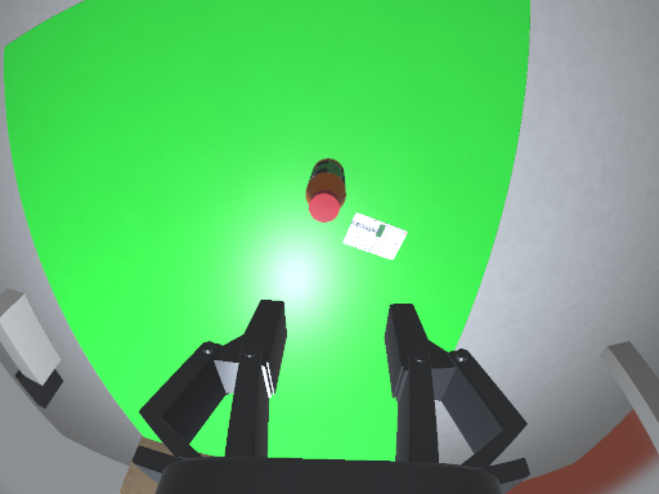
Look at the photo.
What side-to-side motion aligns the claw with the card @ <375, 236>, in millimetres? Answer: Roughly 54 mm right.
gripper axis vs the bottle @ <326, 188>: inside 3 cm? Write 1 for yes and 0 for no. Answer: 1
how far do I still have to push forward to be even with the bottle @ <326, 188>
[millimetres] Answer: Estimated 197 mm.
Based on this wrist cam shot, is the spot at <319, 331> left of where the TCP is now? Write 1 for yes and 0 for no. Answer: 1
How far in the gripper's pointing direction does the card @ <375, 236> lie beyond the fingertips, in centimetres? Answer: Approximately 31.3 cm.
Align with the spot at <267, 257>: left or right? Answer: The spot at <267, 257>? left.
